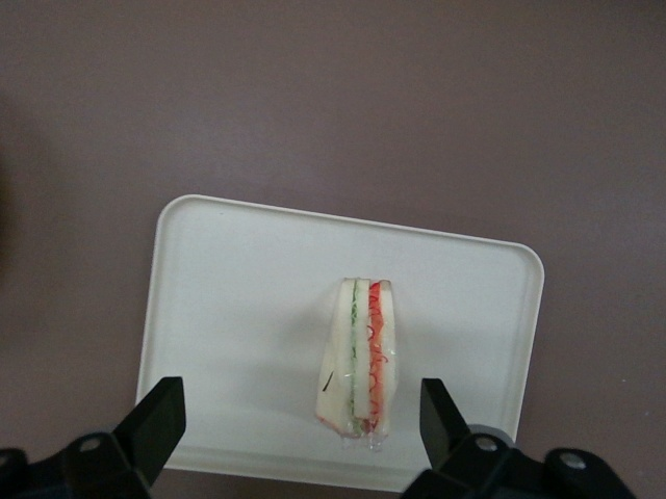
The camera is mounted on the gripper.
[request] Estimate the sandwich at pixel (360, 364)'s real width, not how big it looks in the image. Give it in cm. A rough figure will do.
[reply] 7
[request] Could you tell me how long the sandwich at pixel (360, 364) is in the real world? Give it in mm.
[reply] 144
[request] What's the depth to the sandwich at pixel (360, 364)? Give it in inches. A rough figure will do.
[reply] 14
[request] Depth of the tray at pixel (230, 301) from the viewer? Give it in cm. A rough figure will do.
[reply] 39
